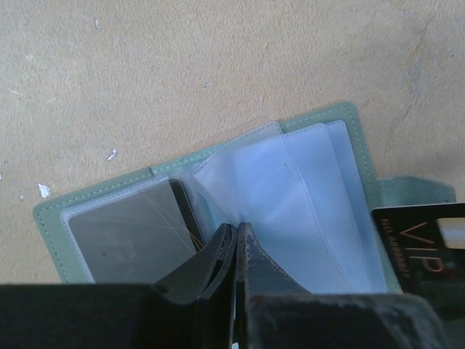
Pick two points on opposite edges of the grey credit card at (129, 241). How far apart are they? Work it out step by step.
Physical span ~ 5.3 cm
Endpoints: (85, 262), (182, 217)
Span in pixels = sqrt((182 - 85)**2 + (262 - 217)**2) = 107 px
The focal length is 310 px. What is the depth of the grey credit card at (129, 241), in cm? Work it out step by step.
Depth = focal length * physical span / span in pixels = 310 * 5.3 / 107 = 15.4 cm
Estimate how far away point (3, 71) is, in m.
0.139
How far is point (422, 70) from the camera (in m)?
0.152
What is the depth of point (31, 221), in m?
0.149
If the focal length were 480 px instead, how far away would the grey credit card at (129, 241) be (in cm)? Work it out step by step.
Depth = focal length * physical span / span in pixels = 480 * 5.3 / 107 = 23.8 cm
